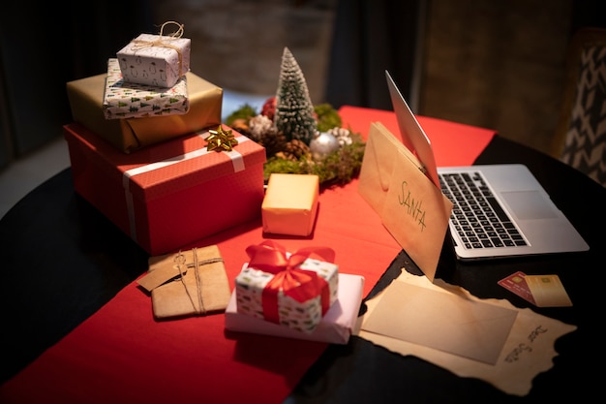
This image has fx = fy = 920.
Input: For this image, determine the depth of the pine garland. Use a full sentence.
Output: Seen from the camera, the pine garland lies at a depth of 177 centimeters.
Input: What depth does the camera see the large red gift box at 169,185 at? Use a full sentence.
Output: Relative to the camera, the large red gift box at 169,185 sits at a depth of 150 centimeters.
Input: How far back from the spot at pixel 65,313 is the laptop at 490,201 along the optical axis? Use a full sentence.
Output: From the camera, the laptop at 490,201 is more distant than the spot at pixel 65,313 by 25 centimeters.
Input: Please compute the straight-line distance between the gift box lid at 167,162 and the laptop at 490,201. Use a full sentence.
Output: The direct distance between the gift box lid at 167,162 and the laptop at 490,201 works out to 58 centimeters.
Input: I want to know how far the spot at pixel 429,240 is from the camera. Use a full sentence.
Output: The spot at pixel 429,240 appears at a camera distance of 148 centimeters.
